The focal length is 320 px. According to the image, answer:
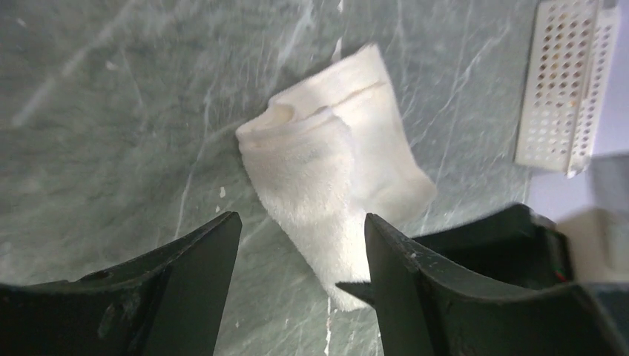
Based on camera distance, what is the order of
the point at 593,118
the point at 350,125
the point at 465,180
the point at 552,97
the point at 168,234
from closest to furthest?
the point at 168,234
the point at 350,125
the point at 465,180
the point at 552,97
the point at 593,118

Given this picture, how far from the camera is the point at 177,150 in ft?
0.590

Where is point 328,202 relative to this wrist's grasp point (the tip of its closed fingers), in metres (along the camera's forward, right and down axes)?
(0.043, 0.015, -0.004)

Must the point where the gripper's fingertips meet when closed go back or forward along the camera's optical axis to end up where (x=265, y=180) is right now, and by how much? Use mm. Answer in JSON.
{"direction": "forward", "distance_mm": 50}

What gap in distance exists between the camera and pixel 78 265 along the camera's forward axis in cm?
15.6

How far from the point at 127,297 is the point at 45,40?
0.135 metres

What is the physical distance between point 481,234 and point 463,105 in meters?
0.264

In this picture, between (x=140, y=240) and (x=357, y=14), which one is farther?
(x=357, y=14)

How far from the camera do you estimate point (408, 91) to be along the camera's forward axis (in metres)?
0.320

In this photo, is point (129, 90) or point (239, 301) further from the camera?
point (239, 301)

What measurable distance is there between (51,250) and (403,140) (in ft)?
0.865

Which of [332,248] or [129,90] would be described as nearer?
[129,90]

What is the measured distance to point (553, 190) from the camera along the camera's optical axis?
69.3 cm

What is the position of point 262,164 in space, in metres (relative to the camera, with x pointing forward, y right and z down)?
(0.195, -0.031, -0.010)

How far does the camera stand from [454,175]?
0.421 metres

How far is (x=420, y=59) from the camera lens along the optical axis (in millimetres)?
325

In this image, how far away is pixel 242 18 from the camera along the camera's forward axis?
0.192 meters

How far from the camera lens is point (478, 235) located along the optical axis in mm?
194

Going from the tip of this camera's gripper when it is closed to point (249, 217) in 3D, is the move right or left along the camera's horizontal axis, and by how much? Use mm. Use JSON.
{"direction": "left", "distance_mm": 38}

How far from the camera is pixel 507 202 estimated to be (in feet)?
1.934

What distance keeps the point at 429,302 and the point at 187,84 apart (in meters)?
0.165

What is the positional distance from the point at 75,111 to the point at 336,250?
0.162m

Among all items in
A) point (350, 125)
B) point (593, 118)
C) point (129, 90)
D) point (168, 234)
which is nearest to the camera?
point (129, 90)

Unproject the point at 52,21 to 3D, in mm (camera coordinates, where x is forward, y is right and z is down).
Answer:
(136, -112, -68)

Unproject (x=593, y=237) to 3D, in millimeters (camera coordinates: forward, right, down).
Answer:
(160, 142, 29)

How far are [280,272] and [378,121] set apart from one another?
0.482ft

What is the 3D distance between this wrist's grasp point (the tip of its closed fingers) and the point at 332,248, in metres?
0.071
